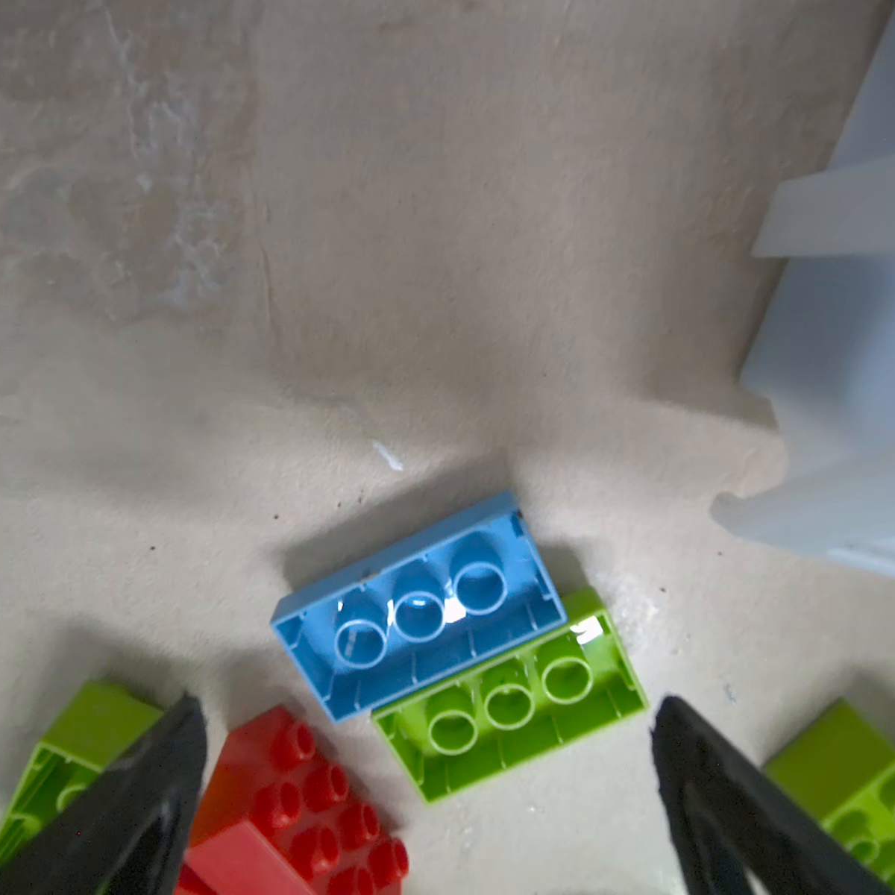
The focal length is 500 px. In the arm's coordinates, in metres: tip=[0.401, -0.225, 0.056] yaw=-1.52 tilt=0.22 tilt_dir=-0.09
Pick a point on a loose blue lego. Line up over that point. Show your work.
Loose blue lego: pixel (419, 604)
Where the gripper would land: (420, 625)
Offset right in the image ≈ 0.000 m
Offset up in the image ≈ 0.003 m
Image right, in the arm's axes = (cos(yaw), sin(yaw)) = (cos(-1.52), sin(-1.52)) = (0.051, -0.999)
Image up, in the arm's axes = (-sin(yaw), cos(yaw)) = (0.999, 0.051)
Move = offset right * image right + offset up * image up = 0.000 * (0.051, -0.999) + 0.003 * (0.999, 0.051) = (0.003, 0.000) m
New position = tip + move = (0.401, -0.225) + (0.003, 0.000) = (0.404, -0.225) m
Distance to move = sqrt(0.003^2 + 0.000^2) = 0.003 m
Already lined up (within 0.02 m)? 0.003 < 0.02, so yes
